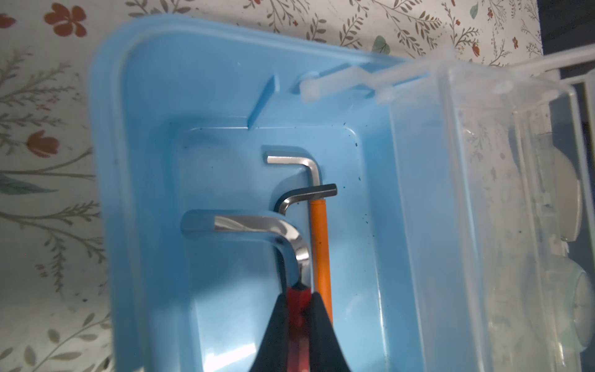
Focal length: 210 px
Query: how far is the silver hex key at (x=299, y=161) off the gripper centerline, left or right? Give it in metres. Use signs: + is right.
Result: 0.003
Query: What's the z-distance of the orange sleeve at (x=320, y=251) from the camera? Give it in metres.
Result: 0.147
Query: Verify: TCP axis passes within 0.05 m of the orange sleeve at (x=320, y=251). Return a boolean.
Result: True
Query: Given the gripper's current pointing direction, how far ahead of the fingertips is the silver hex key at (x=299, y=161)? Give it in metres.
Result: 0.076
